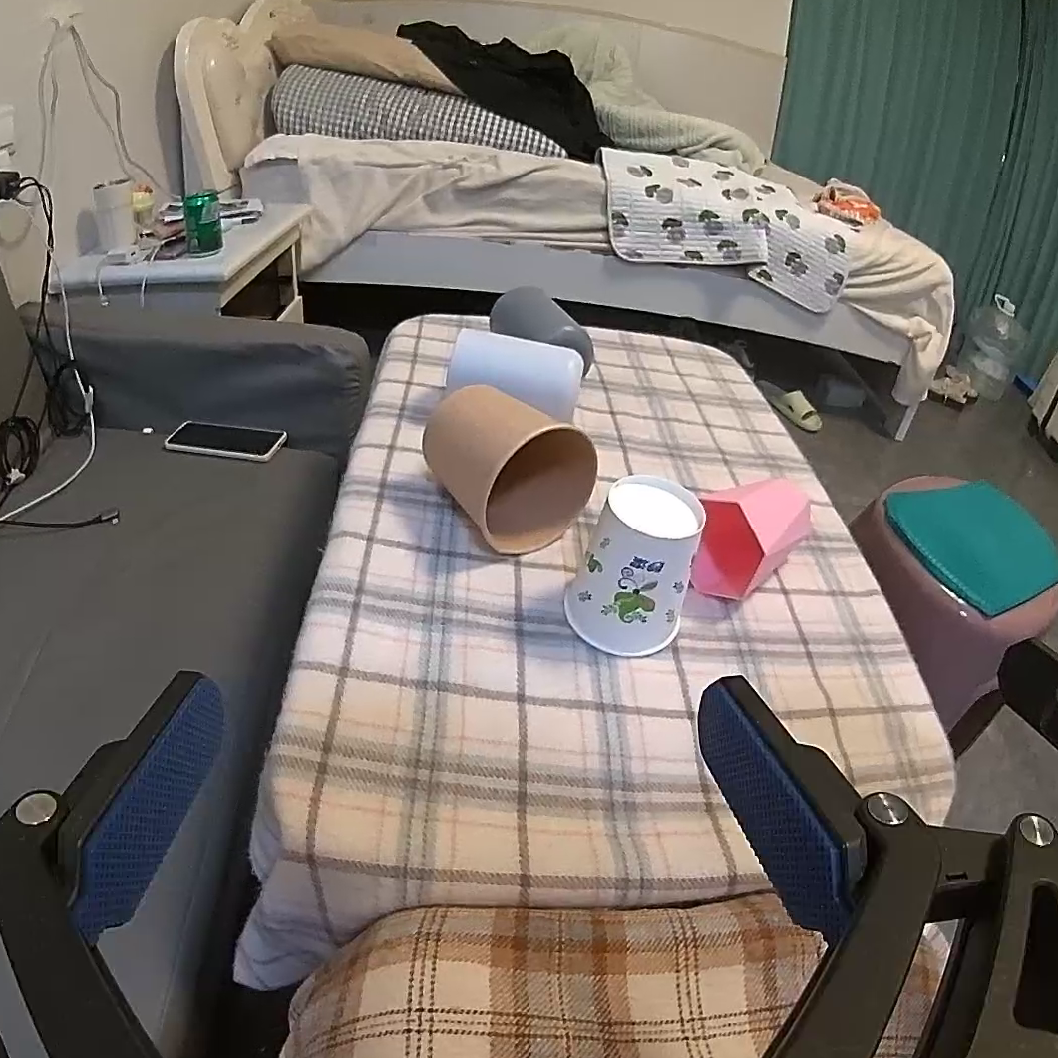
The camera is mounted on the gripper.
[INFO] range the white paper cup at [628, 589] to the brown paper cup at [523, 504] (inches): 5.1
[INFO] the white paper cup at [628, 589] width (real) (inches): 2.2
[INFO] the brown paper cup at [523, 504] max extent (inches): 4.5
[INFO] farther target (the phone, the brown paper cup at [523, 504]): phone
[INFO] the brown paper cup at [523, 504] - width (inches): 3.0
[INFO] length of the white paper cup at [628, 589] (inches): 3.9
